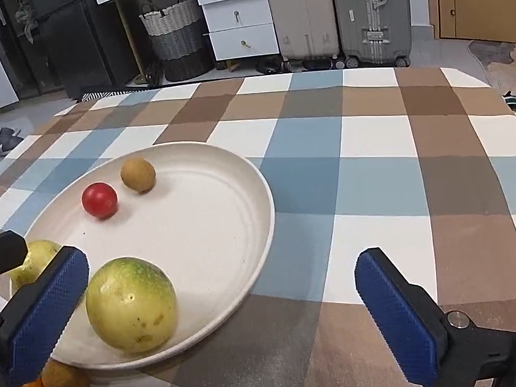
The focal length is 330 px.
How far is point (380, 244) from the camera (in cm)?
18.8
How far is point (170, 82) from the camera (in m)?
1.996
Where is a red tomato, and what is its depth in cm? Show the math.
Pixel: (99, 199)
Opposite edges: (99, 182), (99, 218)
Apparent size = 218 − 182 = 36 px
Real size ≈ 3.1 cm
Distance = focal length × real size ÷ apparent size = 330 × 3.1 ÷ 36 = 28.4 cm
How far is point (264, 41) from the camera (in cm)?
164.7
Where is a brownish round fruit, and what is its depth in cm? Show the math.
Pixel: (137, 173)
Opposite edges: (122, 165), (154, 183)
Apparent size = √((154 − 122)² + (183 − 165)²) = 37 px
Real size ≈ 3.3 cm
Distance = focal length × real size ÷ apparent size = 330 × 3.3 ÷ 37 = 29.4 cm
